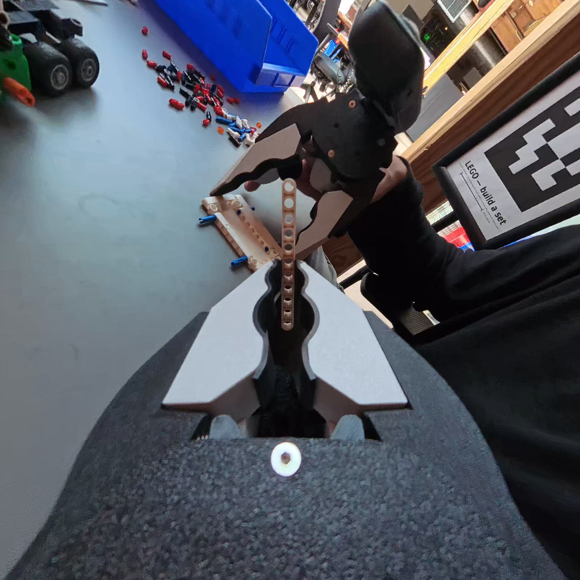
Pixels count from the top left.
measured distance the surface at <419, 408> to the surface at <472, 434> = 1.2 cm
depth to the surface at <206, 576> = 3.7 cm
real distance the surface at <113, 413> to the surface at <51, 323> = 10.6 cm
the surface at <51, 323> camera range = 12.8 cm
the surface at <293, 142> depth (from camera) = 21.6 cm
the surface at <252, 210> distance to camera = 26.1 cm
